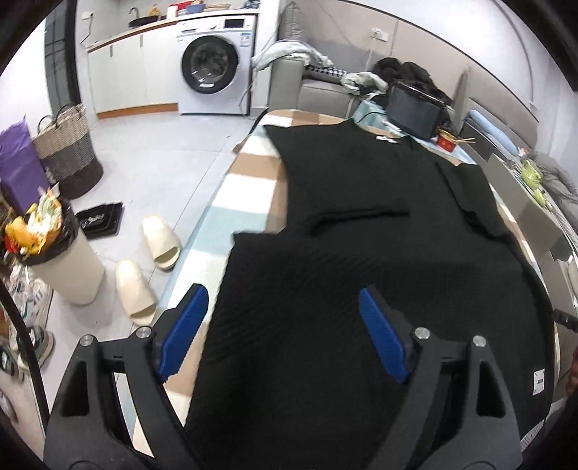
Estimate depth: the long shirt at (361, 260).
0.199 meters.
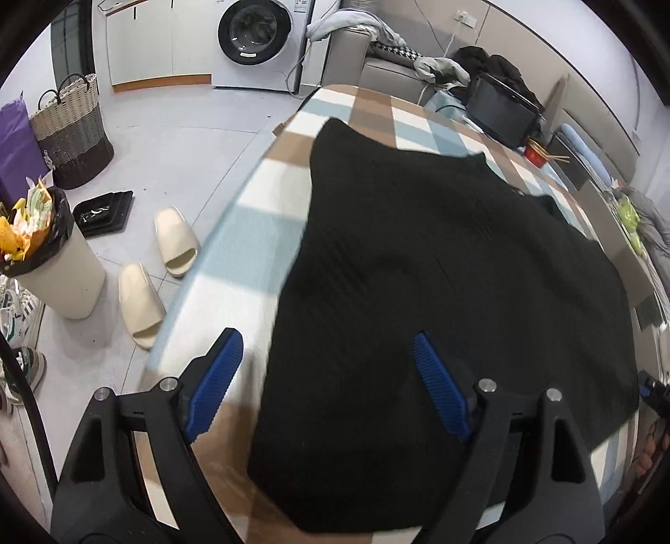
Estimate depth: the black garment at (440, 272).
0.180 meters.
